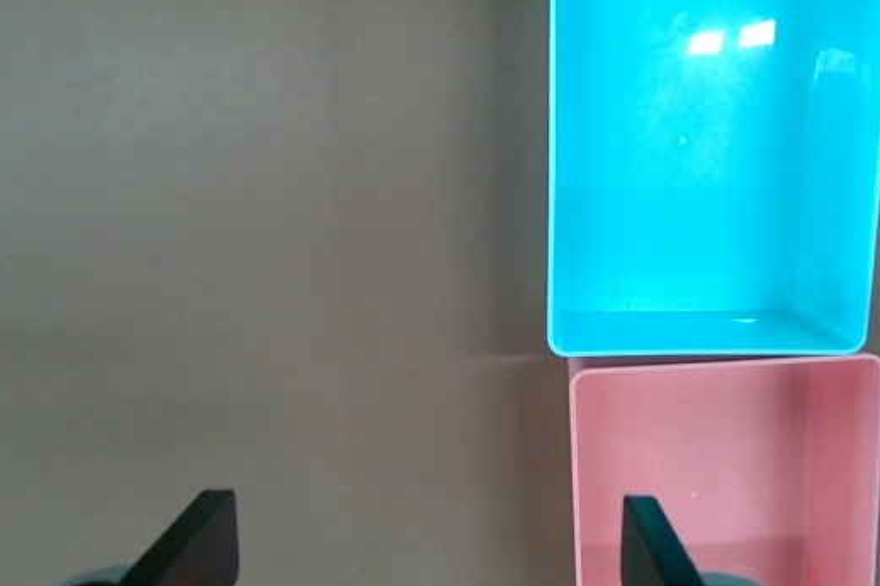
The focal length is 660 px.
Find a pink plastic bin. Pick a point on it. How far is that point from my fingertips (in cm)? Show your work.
Where the fingertips would meet: at (434, 510), depth ~ 16.4 cm
Pink plastic bin: at (758, 450), depth ~ 61.3 cm
Ahead = object depth - fingertip depth = 61.3 - 16.4 = 44.9 cm
Right of the fingertips ~ 27.3 cm
Down from the fingertips ~ 10.9 cm
Distance = sqrt(ahead**2 + right**2 + down**2) = sqrt(44.9**2 + 27.3**2 + 10.9**2) = 53.7 cm
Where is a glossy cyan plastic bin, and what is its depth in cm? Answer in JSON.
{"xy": [724, 29], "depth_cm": 54.8}
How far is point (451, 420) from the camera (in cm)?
61.6
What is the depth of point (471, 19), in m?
0.55
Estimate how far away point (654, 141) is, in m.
0.57
